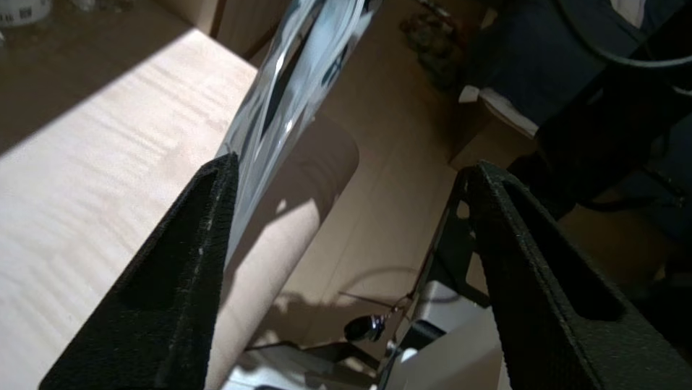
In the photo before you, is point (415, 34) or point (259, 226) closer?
point (259, 226)

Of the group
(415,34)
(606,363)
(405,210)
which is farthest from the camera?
(415,34)

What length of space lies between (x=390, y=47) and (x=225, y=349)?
1840 mm

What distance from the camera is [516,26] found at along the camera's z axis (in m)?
1.346

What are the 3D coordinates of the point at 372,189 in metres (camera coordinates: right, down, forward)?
(0.081, -0.017, 1.519)

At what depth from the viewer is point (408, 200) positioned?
1.569m

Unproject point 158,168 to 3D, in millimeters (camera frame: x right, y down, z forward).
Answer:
(-141, -20, 347)

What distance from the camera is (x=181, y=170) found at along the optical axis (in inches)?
13.96

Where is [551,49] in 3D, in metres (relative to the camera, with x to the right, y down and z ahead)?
(0.571, -0.406, 1.340)

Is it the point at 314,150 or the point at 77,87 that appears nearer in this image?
the point at 77,87

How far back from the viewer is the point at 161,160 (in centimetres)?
35.2

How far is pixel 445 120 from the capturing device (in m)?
1.877

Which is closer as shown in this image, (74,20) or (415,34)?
(74,20)

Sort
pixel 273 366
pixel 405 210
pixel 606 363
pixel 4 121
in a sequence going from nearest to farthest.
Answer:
1. pixel 606 363
2. pixel 4 121
3. pixel 273 366
4. pixel 405 210

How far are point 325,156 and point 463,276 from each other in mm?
231

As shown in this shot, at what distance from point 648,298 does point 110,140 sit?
13.85 inches

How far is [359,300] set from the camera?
4.220 ft

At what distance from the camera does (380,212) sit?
1.487 metres

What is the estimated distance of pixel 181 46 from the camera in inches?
16.81

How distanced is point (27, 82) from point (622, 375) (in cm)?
40.4

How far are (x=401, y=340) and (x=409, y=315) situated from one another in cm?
3.3

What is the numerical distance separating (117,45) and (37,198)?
16.6 centimetres

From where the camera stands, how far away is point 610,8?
1.693m
